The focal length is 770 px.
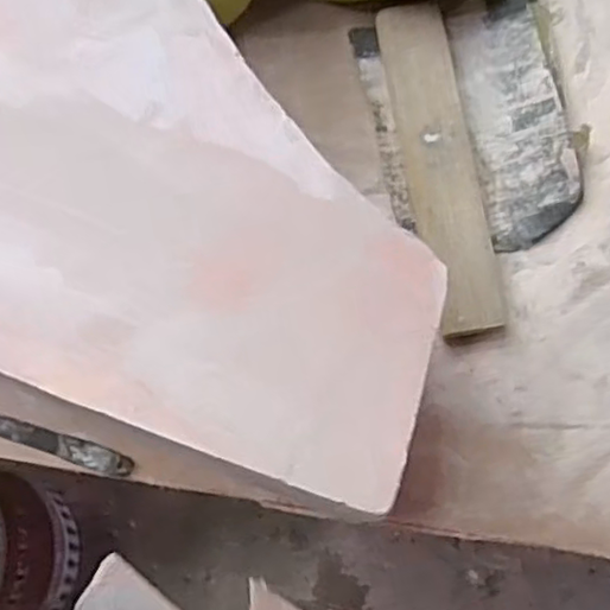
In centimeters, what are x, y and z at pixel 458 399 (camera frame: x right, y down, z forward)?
(8.7, 5.5, 42.8)

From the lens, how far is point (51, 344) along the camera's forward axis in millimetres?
302

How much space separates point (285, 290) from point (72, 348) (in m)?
0.09

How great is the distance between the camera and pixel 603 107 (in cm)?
47.1

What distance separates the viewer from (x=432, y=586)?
647mm

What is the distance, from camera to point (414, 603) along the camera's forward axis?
0.64 m

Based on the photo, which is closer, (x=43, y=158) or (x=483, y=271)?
(x=43, y=158)

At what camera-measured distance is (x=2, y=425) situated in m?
0.43

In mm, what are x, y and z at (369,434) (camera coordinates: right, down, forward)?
(25, 51, 293)

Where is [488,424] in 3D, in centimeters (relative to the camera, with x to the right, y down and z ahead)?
(10.2, 6.8, 42.3)

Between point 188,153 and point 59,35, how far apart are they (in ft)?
0.25

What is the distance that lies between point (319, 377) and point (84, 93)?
153mm

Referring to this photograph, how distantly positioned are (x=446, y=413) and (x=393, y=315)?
0.14 m

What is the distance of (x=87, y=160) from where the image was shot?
0.32 m

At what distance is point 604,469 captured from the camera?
0.42 metres

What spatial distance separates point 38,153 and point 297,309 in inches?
4.88

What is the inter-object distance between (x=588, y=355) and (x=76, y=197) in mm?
285

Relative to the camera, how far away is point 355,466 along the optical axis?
29.0 centimetres

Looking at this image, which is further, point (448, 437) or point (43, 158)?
point (448, 437)

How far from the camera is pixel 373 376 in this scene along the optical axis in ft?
0.98
